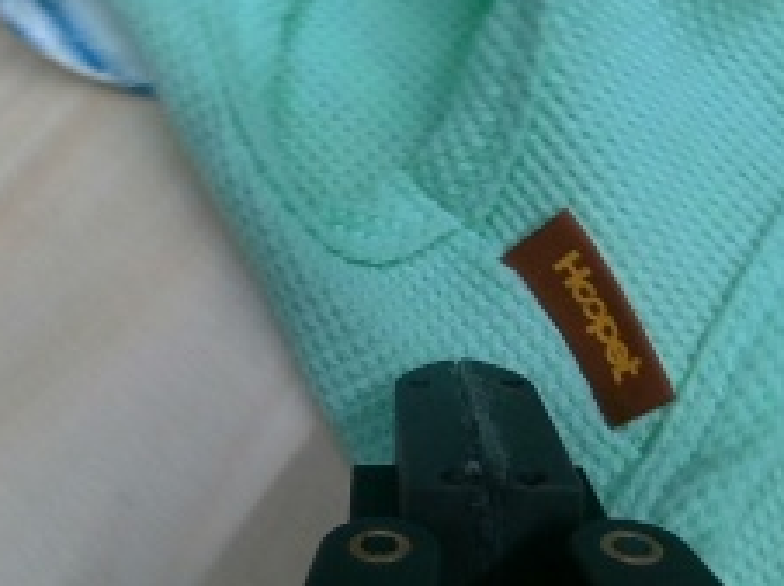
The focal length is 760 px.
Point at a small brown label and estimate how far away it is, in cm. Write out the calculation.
Position in the image: (556, 265)
Edge pixels: (536, 232), (650, 411)
Size in the image = √((650 - 536)² + (411 - 232)²) = 212 px
Actual size ≈ 2.8 cm
Distance = focal length · actual size / size in the image = 760 · 2.8 / 212 = 10.0 cm
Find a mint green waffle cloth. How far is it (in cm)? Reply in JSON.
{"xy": [778, 116], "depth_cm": 11.6}
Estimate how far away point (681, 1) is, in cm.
13.2
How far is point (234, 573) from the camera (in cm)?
11.0
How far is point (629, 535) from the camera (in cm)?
7.4
